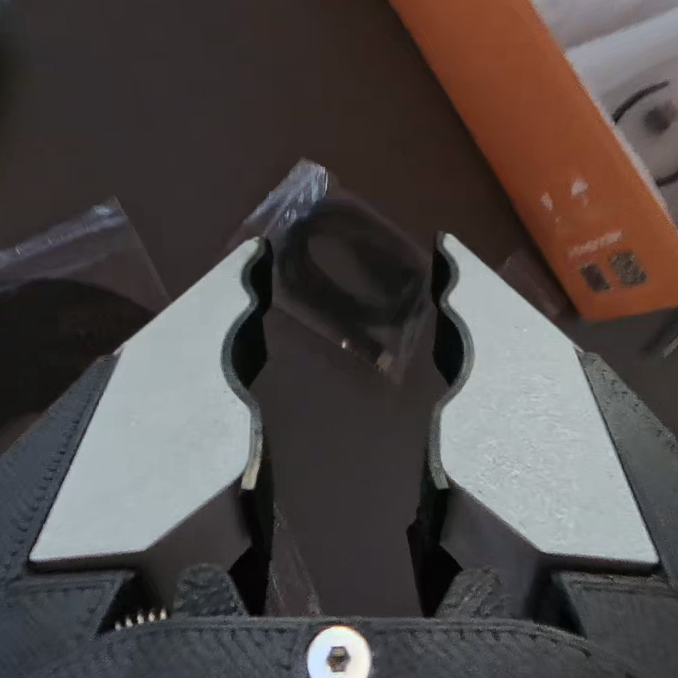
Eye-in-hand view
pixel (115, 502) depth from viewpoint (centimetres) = 7.2
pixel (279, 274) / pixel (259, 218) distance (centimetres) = 3.0
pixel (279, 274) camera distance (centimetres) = 26.6
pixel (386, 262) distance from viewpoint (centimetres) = 27.5
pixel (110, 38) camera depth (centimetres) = 25.9
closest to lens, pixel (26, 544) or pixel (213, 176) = pixel (26, 544)
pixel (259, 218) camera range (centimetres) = 26.6
